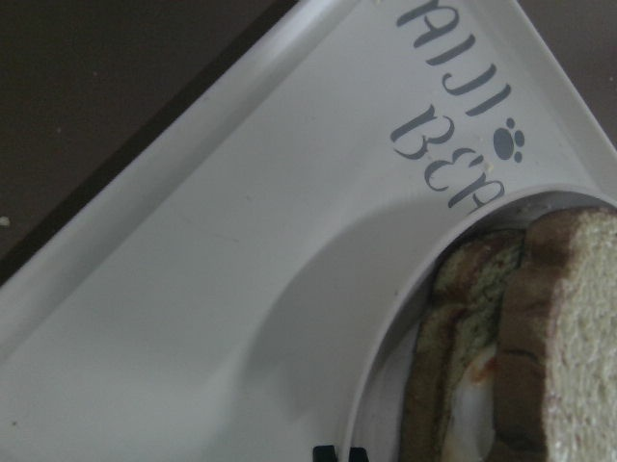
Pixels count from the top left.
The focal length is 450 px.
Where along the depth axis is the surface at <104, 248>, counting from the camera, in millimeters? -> 146
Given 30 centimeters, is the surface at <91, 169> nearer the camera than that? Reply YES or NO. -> YES
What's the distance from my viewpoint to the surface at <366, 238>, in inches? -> 7.2
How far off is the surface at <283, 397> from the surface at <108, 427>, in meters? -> 0.061
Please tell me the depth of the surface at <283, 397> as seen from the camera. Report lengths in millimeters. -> 171
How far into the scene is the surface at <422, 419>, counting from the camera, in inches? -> 6.0
